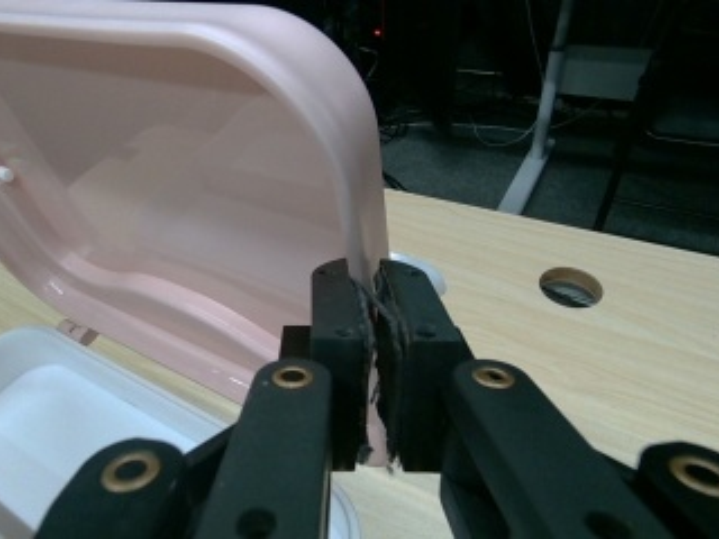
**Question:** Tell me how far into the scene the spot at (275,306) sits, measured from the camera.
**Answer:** 7 inches

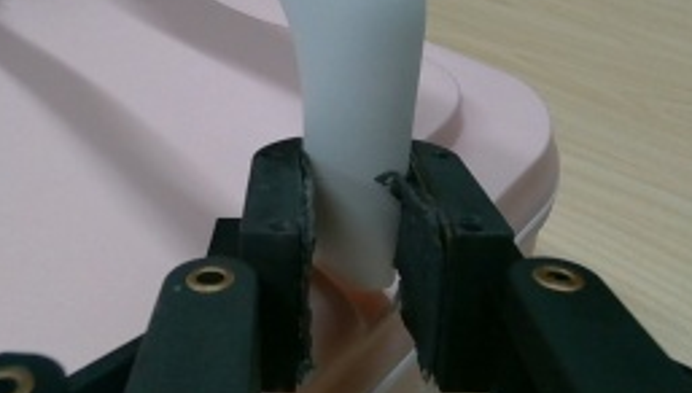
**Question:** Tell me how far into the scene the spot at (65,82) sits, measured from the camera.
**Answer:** 7 inches

